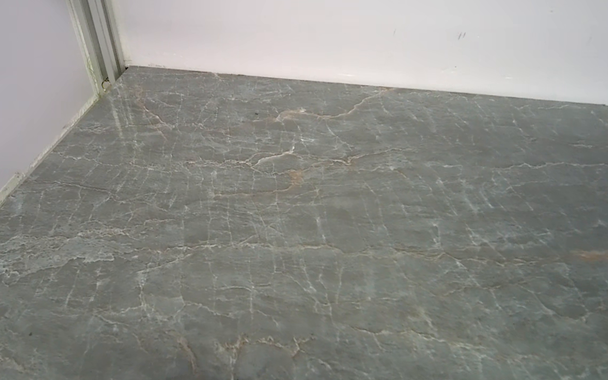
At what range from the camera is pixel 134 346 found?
180 mm

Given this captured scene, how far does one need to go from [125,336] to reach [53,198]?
13.7cm

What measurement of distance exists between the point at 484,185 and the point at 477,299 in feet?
0.346

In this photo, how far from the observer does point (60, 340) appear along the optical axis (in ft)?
0.575

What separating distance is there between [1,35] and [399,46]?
0.393 meters

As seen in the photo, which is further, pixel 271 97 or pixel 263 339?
pixel 271 97

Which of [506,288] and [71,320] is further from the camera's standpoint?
[506,288]

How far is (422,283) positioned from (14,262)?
263 mm

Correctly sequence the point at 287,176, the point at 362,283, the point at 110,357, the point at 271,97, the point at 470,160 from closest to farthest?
the point at 110,357, the point at 362,283, the point at 287,176, the point at 470,160, the point at 271,97

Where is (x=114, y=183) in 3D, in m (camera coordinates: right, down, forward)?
(-0.154, -0.006, 0.269)

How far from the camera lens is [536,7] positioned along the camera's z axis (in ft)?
1.323

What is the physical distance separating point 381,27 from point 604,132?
21.3cm

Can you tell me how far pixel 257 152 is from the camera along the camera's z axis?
31.5 cm

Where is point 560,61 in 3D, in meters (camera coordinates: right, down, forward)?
(0.243, -0.116, 0.426)

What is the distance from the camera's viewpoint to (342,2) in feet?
1.328

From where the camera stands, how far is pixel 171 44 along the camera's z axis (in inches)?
16.91

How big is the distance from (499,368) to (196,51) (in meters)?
0.406

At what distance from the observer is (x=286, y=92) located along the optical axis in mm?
391

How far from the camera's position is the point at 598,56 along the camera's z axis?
1.384ft

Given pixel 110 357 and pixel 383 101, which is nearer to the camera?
pixel 110 357

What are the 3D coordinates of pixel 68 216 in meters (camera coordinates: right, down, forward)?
(-0.175, 0.018, 0.239)

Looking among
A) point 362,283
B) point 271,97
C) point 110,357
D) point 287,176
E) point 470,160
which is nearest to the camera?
point 110,357

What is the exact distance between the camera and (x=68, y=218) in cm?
23.7
